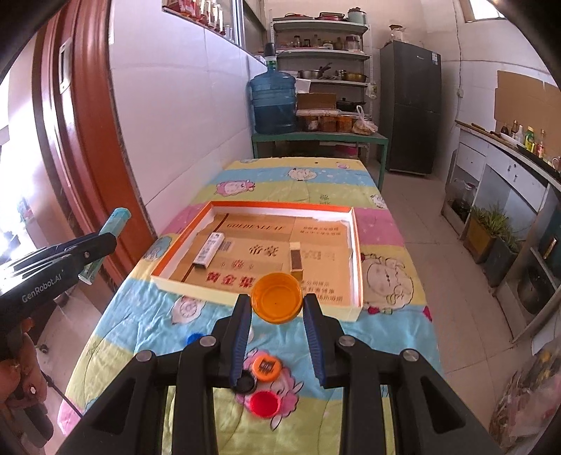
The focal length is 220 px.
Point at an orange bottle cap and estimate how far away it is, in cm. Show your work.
Location: (277, 293)
Endpoints: (276, 272), (276, 323)
Span in pixels = 323 - 272 = 51 px
Real span: about 3.0 cm
Distance = focal length * real span / span in pixels = 220 * 3.0 / 51 = 12.9 cm
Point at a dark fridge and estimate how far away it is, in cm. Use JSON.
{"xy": [398, 127], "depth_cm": 167.3}
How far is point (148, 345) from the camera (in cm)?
22.5
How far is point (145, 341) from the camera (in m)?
0.23
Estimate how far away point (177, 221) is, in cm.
46.0
